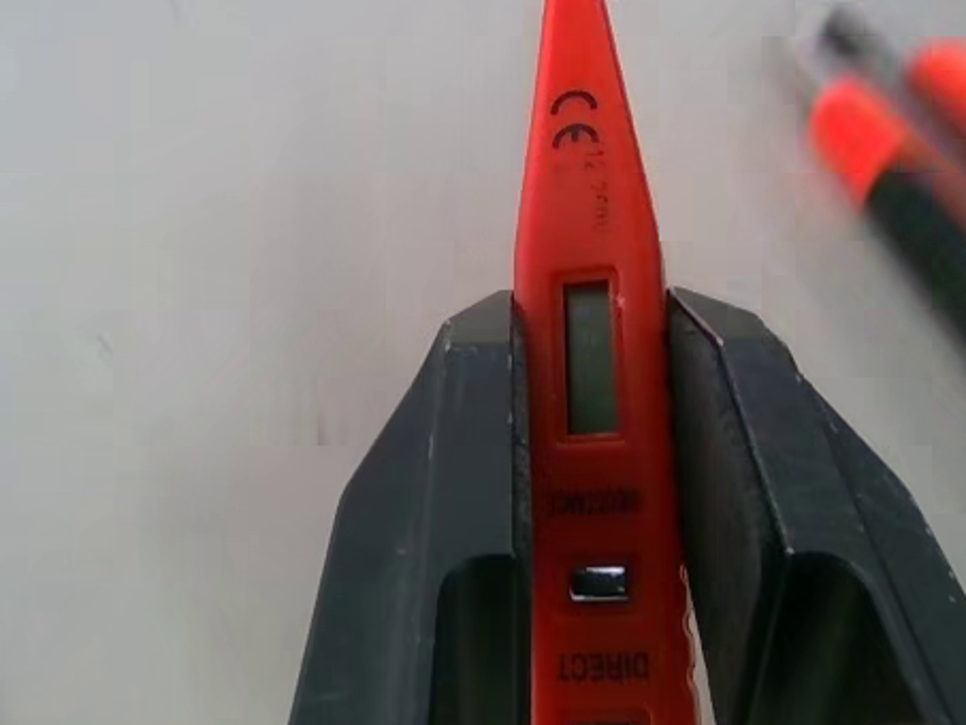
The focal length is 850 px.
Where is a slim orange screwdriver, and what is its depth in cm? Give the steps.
Location: (587, 256)
Edges: (514, 305), (664, 300)
Span in the image = √((664 − 514)² + (305 − 300)²) = 150 px
True span ≈ 1.6 cm
Distance = focal length × true span / span in the image = 850 × 1.6 / 150 = 9.1 cm
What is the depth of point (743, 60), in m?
0.146
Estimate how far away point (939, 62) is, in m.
0.132
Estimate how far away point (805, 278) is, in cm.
12.5
